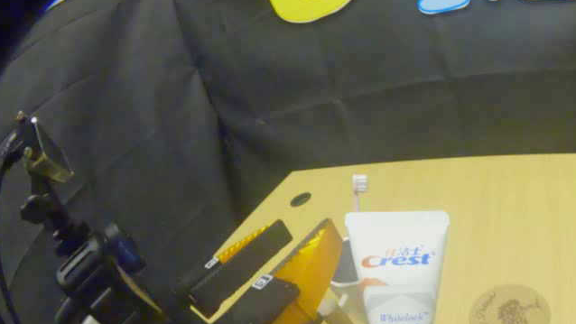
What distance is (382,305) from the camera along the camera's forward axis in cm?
8.9

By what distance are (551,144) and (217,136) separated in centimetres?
102.4

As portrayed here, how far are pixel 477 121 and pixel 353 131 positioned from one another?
0.33 meters

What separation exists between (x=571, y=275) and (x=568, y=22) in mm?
502

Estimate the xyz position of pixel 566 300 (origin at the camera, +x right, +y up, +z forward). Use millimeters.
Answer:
(263, -151, 152)

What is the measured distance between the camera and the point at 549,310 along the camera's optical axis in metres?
0.16

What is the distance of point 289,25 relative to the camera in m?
0.74

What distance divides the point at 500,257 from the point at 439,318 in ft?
0.39

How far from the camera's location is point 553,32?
0.32m

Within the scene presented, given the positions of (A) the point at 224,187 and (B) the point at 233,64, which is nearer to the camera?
(B) the point at 233,64

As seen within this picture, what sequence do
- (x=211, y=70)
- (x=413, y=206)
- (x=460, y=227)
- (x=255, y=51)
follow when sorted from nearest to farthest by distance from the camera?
(x=460, y=227)
(x=413, y=206)
(x=255, y=51)
(x=211, y=70)

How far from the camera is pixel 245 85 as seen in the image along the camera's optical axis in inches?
36.42

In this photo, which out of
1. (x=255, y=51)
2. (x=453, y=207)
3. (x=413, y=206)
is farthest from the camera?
(x=255, y=51)

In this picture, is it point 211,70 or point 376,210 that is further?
point 211,70

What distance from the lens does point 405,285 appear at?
0.09 metres

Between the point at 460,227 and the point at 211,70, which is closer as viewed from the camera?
the point at 460,227

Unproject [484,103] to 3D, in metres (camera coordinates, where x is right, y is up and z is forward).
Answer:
(0.389, 0.160, 0.497)

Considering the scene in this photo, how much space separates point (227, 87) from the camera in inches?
38.26

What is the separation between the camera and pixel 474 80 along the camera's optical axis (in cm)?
49.3

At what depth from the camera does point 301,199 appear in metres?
0.67

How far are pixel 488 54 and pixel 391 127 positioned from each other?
0.32m

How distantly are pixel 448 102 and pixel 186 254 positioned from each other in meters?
1.03

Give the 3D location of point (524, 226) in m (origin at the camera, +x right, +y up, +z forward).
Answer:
(0.306, -0.088, 0.279)
